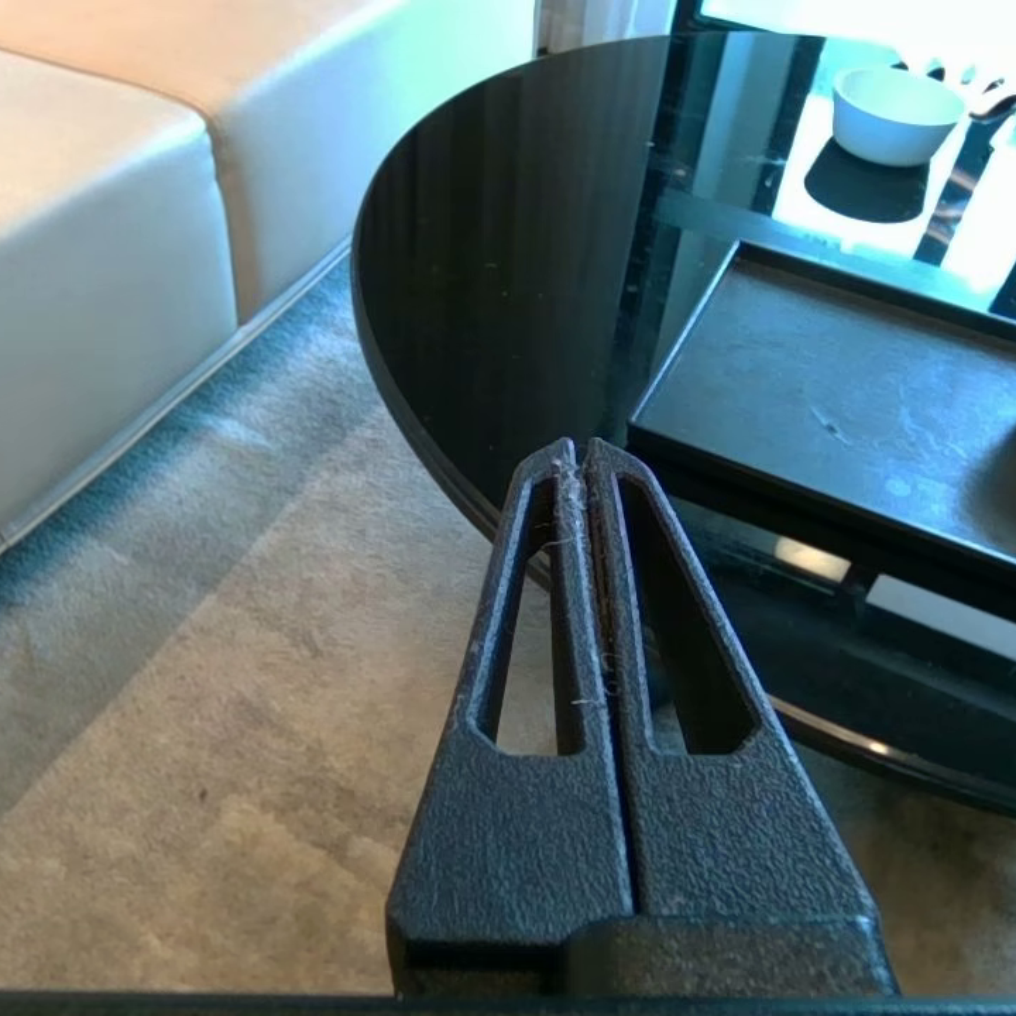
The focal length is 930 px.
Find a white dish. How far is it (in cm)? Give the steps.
Position in the image: (899, 110)
Opposite edges: (833, 117), (963, 117)
Apparent size = 963 − 833 = 130 px
Physical size ≈ 11.8 cm
Depth = focal length × physical size / apparent size = 930 × 11.8 / 130 = 84.4 cm
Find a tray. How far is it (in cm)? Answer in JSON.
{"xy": [830, 411], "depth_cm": 58.0}
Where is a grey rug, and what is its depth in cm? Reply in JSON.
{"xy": [89, 806], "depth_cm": 83.6}
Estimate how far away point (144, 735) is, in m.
0.886
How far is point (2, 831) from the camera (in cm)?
81.6
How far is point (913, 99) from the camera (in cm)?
87.9
